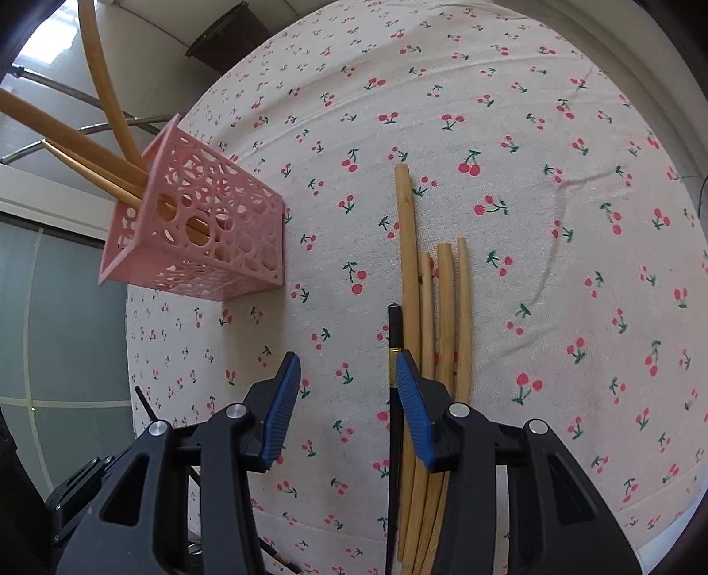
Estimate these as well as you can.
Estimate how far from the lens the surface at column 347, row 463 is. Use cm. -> 13.5
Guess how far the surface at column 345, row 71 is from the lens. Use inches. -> 6.9
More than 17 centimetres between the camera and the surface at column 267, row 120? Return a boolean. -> True
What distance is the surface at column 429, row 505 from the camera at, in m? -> 0.106
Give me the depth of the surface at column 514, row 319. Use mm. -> 109
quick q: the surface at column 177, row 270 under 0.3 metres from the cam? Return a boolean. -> True
